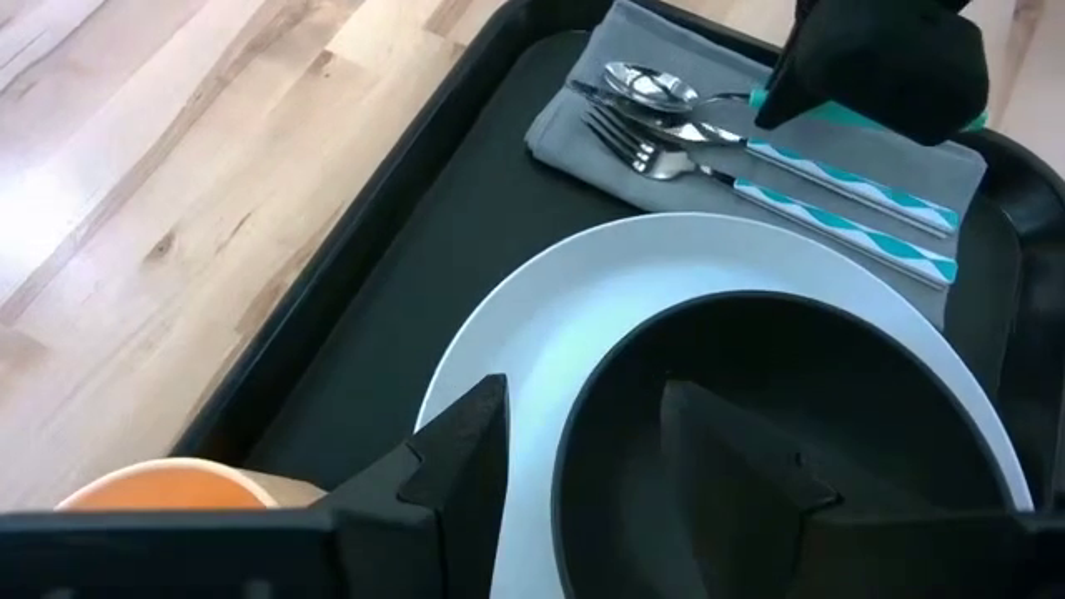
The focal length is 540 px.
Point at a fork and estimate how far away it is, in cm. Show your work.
Position in the image: (656, 158)
Edges: (586, 125), (950, 284)
Size in the image = √((950 − 586)² + (284 − 125)²) = 397 px
Physical size ≈ 22.6 cm
Distance from the camera = focal length × physical size ÷ size in the image = 540 × 22.6 ÷ 397 = 30.7 cm
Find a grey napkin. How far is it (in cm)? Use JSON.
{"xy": [937, 173], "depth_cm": 32.4}
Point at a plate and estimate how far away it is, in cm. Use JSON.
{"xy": [653, 260], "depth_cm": 29.8}
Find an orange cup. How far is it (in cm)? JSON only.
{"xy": [172, 483], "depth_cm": 17.7}
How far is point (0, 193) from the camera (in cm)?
29.8
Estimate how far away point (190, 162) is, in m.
0.322
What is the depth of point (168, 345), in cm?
27.8
